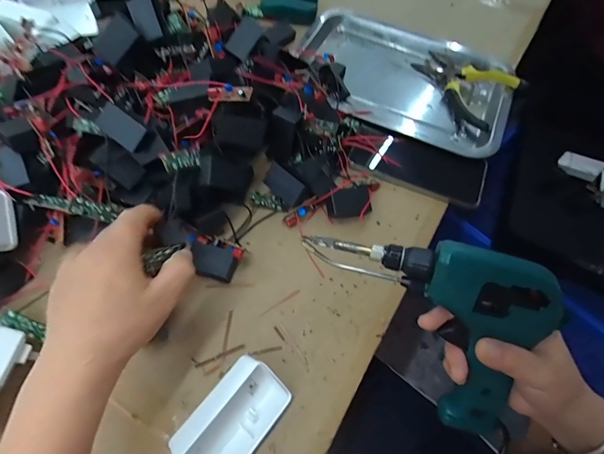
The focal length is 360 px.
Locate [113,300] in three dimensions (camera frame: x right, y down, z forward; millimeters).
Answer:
(-120, 47, 231)

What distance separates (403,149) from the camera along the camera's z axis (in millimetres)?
454

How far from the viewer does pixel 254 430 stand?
29.9 centimetres

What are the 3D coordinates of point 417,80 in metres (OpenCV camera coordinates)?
(0.171, -0.218, 0.541)

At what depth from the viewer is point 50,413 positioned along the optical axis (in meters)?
0.201

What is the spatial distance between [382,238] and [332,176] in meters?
0.096

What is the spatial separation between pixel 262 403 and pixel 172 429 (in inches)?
3.09

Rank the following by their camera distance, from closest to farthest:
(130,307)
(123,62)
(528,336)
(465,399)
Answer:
(130,307), (528,336), (465,399), (123,62)

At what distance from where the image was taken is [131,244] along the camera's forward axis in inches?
10.05

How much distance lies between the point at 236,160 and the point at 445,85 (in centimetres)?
33.7

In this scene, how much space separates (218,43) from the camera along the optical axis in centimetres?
43.4

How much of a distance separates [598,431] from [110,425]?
0.385m

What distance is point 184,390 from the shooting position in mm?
324

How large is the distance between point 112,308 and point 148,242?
3.33 inches

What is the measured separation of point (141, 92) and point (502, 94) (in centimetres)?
48.5

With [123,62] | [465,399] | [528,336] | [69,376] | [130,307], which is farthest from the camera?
[123,62]

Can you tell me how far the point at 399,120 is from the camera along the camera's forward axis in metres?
0.501

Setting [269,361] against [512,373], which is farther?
[269,361]

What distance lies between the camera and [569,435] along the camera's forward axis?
28.1 centimetres

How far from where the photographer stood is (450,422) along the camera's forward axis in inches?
12.50

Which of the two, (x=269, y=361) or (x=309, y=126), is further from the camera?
(x=309, y=126)

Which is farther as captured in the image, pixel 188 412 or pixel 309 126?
pixel 309 126

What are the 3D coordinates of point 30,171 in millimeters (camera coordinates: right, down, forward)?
(-271, -55, 364)
